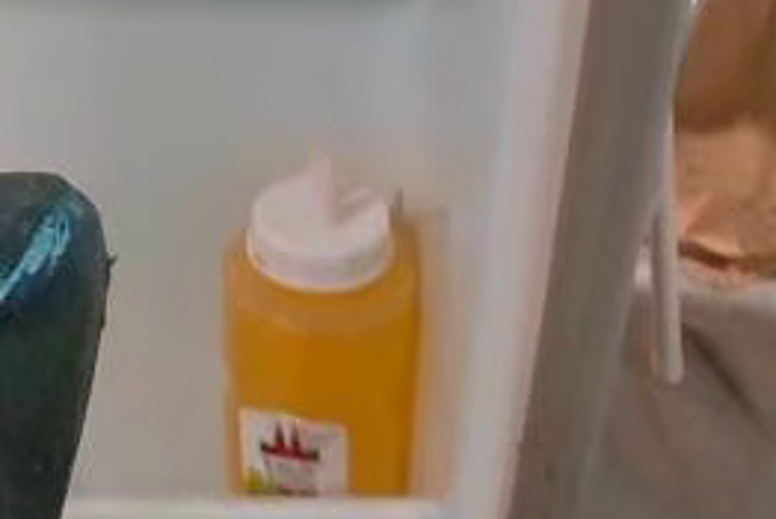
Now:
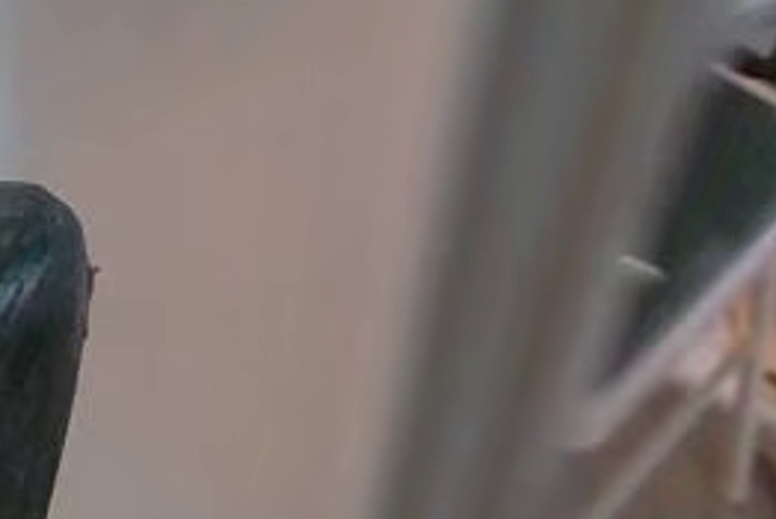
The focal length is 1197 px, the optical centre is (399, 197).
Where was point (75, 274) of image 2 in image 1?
on the gripper
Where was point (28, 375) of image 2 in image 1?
on the gripper
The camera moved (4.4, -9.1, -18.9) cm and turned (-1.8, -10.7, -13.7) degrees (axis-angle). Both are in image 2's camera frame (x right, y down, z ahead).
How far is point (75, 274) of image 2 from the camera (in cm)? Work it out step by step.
Match in image 1: it moves with the camera, so can't triangulate
Depth ≈ 9.4 cm
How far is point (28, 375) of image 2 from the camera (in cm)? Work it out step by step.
Match in image 1: it moves with the camera, so can't triangulate
Depth ≈ 8.3 cm
